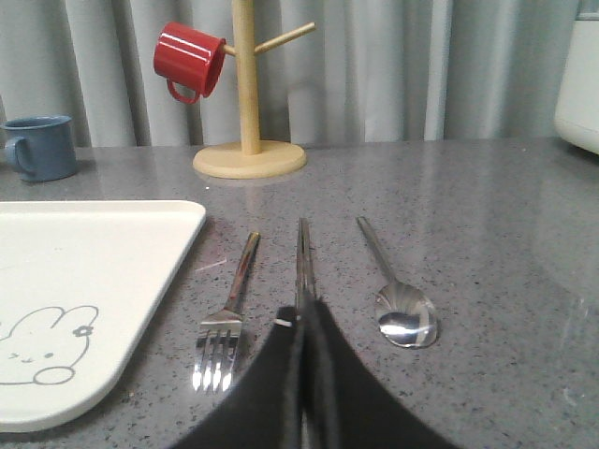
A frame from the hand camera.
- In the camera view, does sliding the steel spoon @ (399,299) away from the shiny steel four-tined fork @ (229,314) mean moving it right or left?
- right
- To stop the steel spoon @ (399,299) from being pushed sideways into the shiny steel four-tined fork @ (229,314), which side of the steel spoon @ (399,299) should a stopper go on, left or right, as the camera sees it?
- left
